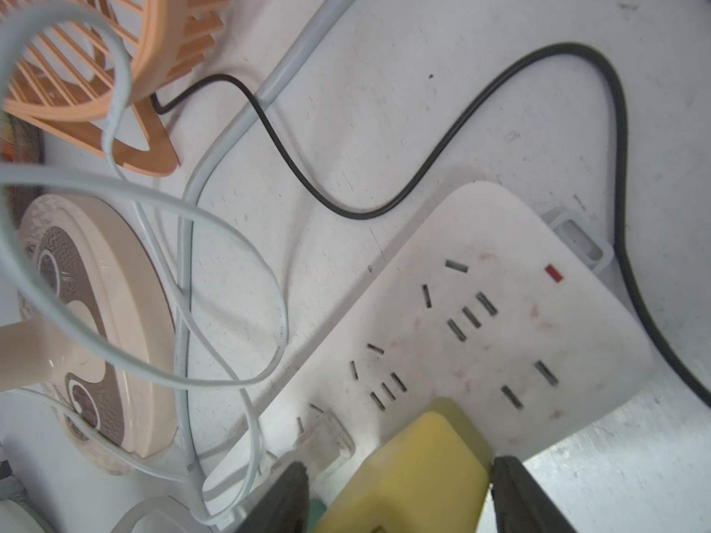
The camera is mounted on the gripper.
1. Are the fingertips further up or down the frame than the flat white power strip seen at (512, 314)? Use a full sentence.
The fingertips are further down in the frame.
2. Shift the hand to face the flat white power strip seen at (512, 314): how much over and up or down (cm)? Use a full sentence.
To point right at the flat white power strip seen at (512, 314), I need to shift 4.6 centimetres right and 3.2 centimetres up.
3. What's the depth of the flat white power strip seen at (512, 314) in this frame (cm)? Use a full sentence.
Measured from the camera, the flat white power strip seen at (512, 314) is 10.7 centimetres away.
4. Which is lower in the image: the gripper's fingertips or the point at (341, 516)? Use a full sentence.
In the image, the point at (341, 516) appears lower than the gripper's fingertips.
